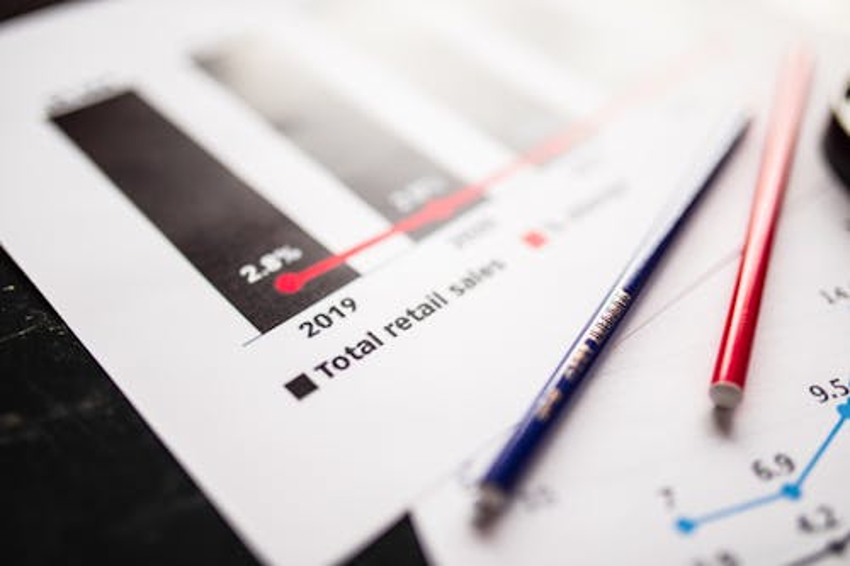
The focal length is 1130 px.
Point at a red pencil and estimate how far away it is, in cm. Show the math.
Pixel: (760, 228)
Opposite edges: (723, 405), (801, 48)
Size in pixels = √((801 - 723)² + (405 - 48)²) = 365 px
Real size ≈ 9.9 cm
Distance from the camera = focal length × real size / size in pixels = 1130 × 9.9 / 365 = 30.6 cm
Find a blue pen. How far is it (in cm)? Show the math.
Pixel: (602, 327)
Opposite edges: (480, 520), (742, 116)
Size in pixels = √((742 - 480)² + (520 - 116)²) = 482 px
Real size ≈ 11.6 cm
Distance from the camera = focal length × real size / size in pixels = 1130 × 11.6 / 482 = 27.2 cm
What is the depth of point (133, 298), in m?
0.280
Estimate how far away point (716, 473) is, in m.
0.258
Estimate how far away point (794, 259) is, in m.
0.303
